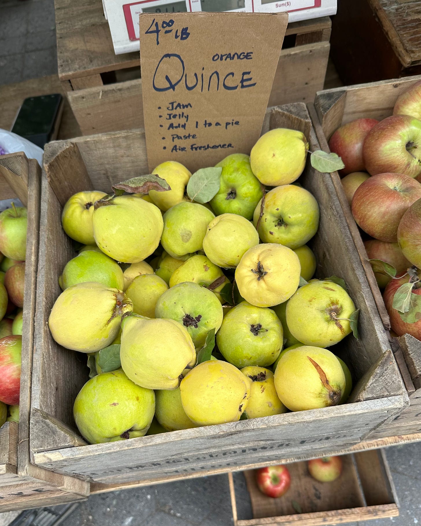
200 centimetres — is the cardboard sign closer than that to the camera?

Yes.

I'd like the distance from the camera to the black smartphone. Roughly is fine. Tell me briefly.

The black smartphone sits 106 centimetres from the camera.

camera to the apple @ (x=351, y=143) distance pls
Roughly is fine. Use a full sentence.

The distance between the lens and the apple @ (x=351, y=143) is 74 centimetres.

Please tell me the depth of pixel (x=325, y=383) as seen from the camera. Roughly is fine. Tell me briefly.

Measured from the camera, pixel (x=325, y=383) is 57 centimetres away.

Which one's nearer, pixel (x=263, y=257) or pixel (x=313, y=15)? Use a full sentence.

In this photo, of pixel (x=263, y=257) and pixel (x=313, y=15), the one closer to the camera is pixel (x=263, y=257).

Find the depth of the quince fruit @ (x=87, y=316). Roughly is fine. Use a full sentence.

Relative to the camera, the quince fruit @ (x=87, y=316) sits at a depth of 59 centimetres.

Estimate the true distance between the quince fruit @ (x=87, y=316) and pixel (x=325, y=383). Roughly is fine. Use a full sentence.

The straight-line distance between the quince fruit @ (x=87, y=316) and pixel (x=325, y=383) is 26 centimetres.

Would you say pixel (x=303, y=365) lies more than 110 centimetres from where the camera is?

No.

